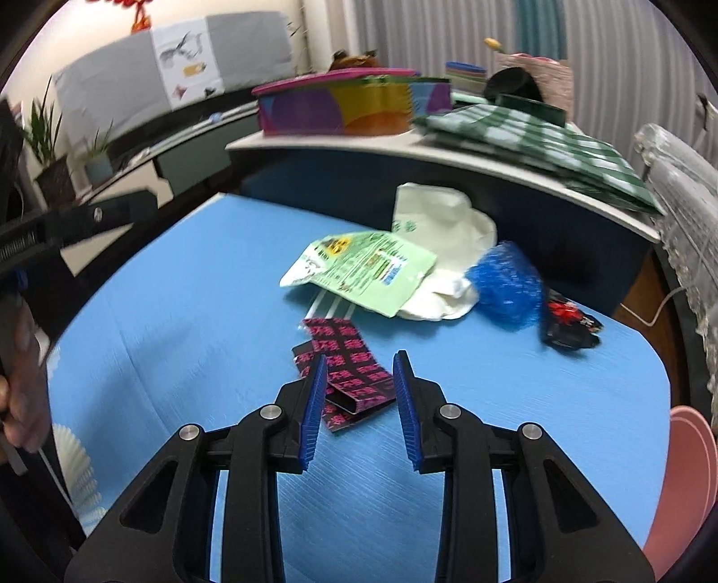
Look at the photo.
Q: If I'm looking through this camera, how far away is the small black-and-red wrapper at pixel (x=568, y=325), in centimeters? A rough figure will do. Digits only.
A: 17
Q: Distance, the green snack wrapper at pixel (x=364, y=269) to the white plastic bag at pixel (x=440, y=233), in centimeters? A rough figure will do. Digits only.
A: 8
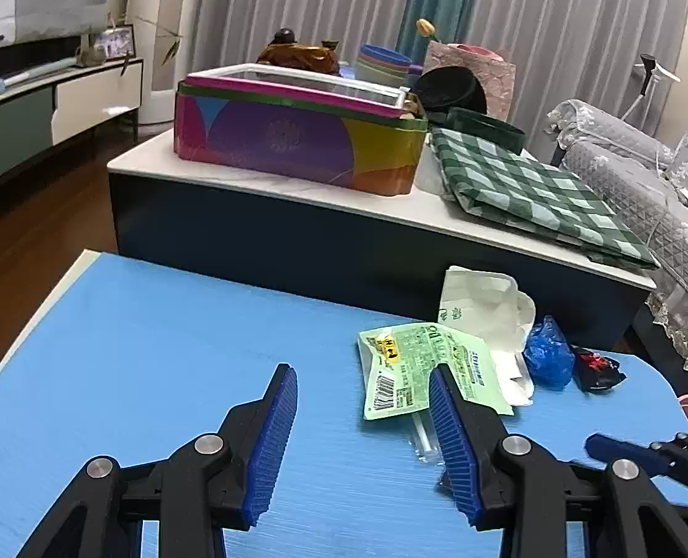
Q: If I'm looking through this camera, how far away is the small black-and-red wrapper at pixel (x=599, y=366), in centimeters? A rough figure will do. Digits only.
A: 32
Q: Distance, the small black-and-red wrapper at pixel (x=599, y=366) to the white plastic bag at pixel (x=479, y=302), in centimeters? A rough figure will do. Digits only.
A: 15
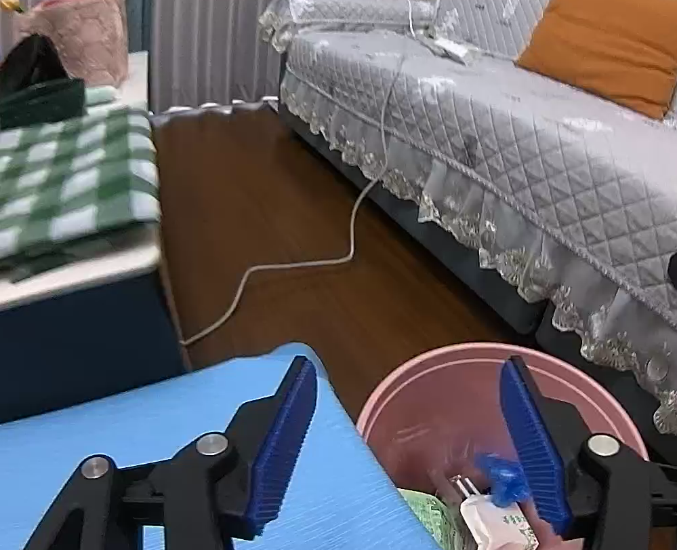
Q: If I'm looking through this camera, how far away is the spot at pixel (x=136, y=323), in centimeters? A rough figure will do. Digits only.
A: 25
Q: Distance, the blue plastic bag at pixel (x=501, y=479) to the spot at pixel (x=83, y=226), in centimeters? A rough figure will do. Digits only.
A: 44
